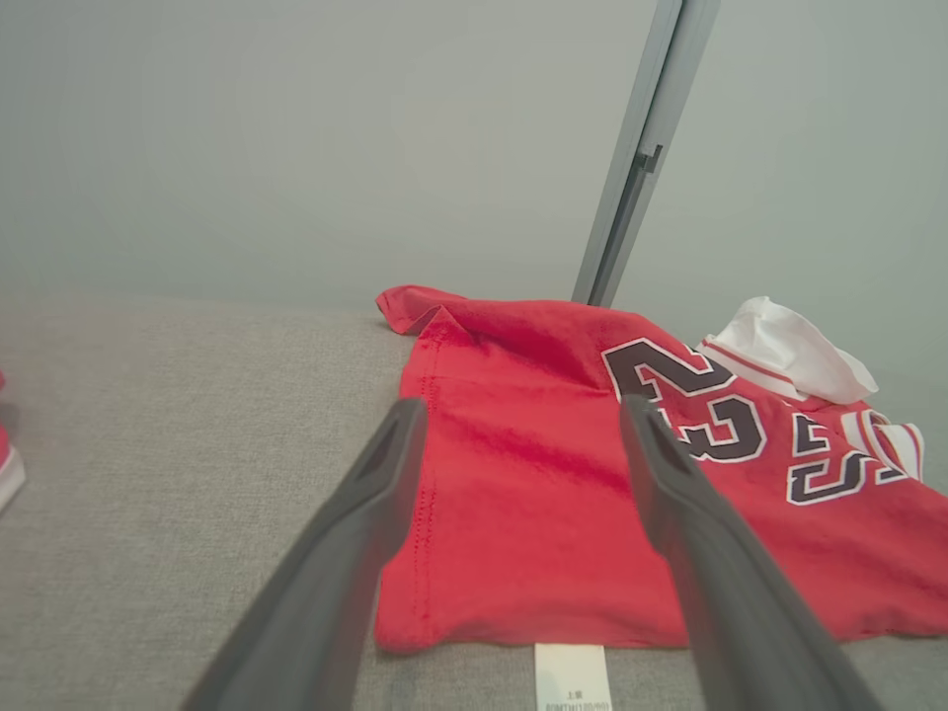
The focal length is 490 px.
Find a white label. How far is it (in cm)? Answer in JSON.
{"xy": [573, 684], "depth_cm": 16.5}
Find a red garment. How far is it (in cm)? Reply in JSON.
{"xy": [528, 566], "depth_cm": 19.4}
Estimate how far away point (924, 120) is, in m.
0.660
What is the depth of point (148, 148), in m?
0.493
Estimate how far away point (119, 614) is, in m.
0.149
